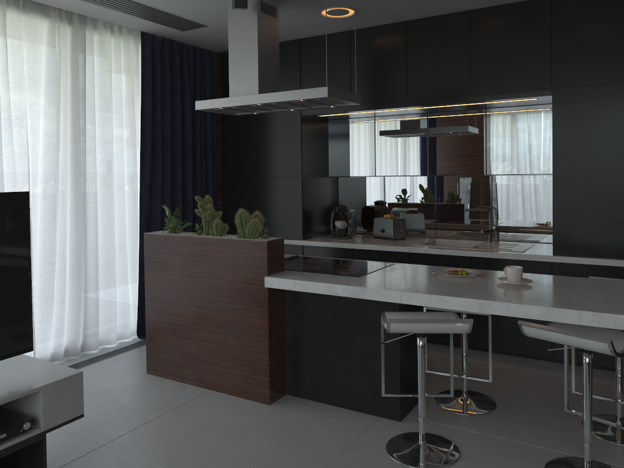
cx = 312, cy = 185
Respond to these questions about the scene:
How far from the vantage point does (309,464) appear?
98.4 inches

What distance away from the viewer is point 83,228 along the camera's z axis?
4044 millimetres

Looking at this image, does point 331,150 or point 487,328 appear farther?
point 331,150

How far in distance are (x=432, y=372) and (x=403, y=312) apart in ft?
1.85

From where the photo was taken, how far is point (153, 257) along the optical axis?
3620 mm

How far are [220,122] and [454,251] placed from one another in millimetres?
2568

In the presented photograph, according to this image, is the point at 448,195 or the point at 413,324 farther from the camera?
the point at 448,195

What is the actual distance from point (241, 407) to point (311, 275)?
2.84 ft

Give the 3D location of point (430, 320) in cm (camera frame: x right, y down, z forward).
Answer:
(52, 59, 234)

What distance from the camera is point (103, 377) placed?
3.62 m

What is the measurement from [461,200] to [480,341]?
1263mm

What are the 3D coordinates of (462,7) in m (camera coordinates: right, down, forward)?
(1.09, -1.30, 3.92)

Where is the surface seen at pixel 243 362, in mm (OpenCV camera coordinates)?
(-413, 1065, 3241)

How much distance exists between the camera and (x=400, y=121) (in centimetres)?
480

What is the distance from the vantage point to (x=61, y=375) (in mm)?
2303

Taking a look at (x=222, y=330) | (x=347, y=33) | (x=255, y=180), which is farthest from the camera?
(x=255, y=180)

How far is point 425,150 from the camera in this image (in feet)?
15.4

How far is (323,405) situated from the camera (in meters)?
3.14

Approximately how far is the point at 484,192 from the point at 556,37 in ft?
4.71

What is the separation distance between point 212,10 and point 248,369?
250 cm

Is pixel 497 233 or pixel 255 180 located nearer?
pixel 497 233

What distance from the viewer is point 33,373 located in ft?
7.62

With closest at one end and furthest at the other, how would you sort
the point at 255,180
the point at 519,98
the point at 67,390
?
the point at 67,390, the point at 519,98, the point at 255,180
